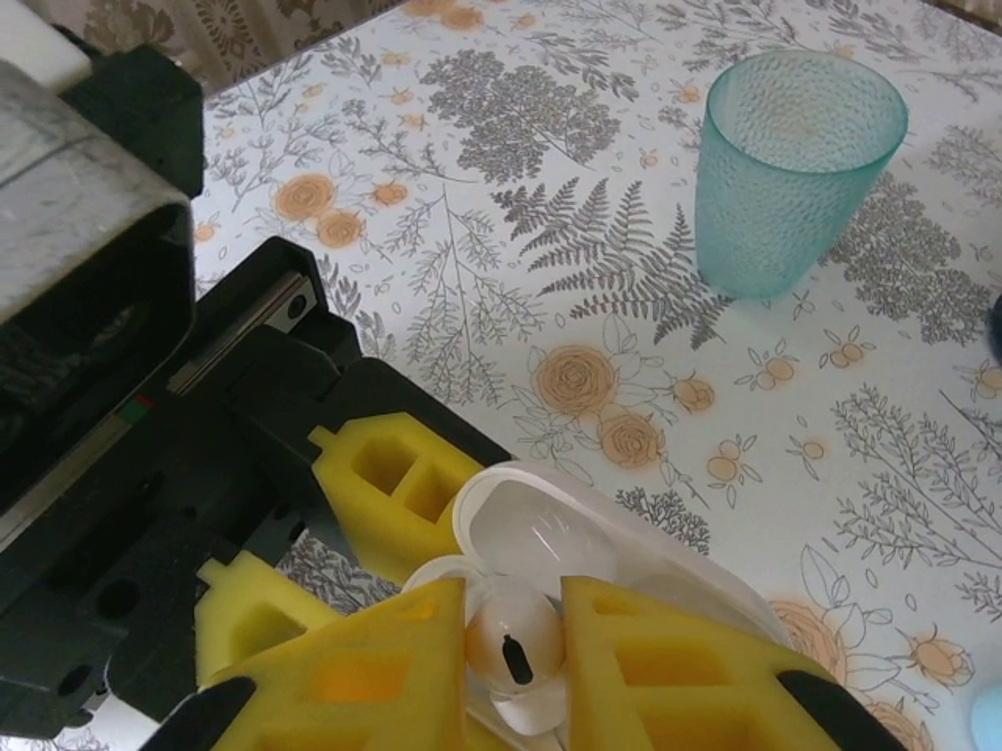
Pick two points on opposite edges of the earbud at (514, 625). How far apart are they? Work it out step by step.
Physical span ≈ 1.6 cm
Edge pixels: (514, 578), (514, 693)
Span in pixels = 693 - 578 = 115 px
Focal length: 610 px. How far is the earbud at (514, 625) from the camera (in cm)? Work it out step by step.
Distance = focal length * physical span / span in pixels = 610 * 1.6 / 115 = 8.5 cm
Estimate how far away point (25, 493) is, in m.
0.10
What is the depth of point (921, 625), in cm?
23.7
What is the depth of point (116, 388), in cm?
10.0
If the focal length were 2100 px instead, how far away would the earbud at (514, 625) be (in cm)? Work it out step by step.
Distance = focal length * physical span / span in pixels = 2100 * 1.6 / 115 = 29.2 cm
